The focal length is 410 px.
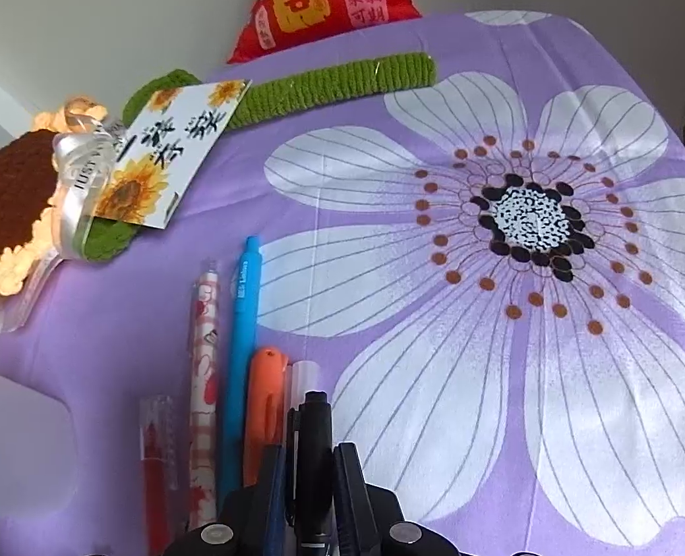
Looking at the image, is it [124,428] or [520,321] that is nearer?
[520,321]

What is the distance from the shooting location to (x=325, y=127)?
8.82 inches

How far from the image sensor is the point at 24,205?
0.228 m

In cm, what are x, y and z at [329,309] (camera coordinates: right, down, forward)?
(-0.5, 1.3, 16.3)

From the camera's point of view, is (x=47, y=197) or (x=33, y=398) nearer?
(x=33, y=398)

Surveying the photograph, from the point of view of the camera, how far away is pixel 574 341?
12.8cm

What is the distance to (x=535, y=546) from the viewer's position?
97 millimetres

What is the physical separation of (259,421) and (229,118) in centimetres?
16.9

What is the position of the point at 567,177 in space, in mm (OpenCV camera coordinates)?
(103, -50, 163)

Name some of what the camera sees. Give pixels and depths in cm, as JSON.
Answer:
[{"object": "crocheted sunflower", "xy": [5, 216], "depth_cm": 22.1}, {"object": "blue pen", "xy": [238, 361], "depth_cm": 15.5}, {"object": "red-and-white patterned pen", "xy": [203, 375], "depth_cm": 15.4}, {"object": "sunflower card", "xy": [170, 157], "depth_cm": 21.6}, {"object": "red pen", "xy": [155, 473], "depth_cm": 13.5}, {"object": "orange pen", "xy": [264, 408], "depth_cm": 13.7}]

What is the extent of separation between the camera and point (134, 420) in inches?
6.44

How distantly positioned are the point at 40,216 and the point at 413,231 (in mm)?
257

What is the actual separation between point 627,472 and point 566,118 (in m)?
0.169

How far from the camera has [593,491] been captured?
100 mm

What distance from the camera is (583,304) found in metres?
0.134

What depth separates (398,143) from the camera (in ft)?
0.659

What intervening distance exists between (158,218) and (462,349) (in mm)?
160

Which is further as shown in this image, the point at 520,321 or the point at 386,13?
the point at 386,13
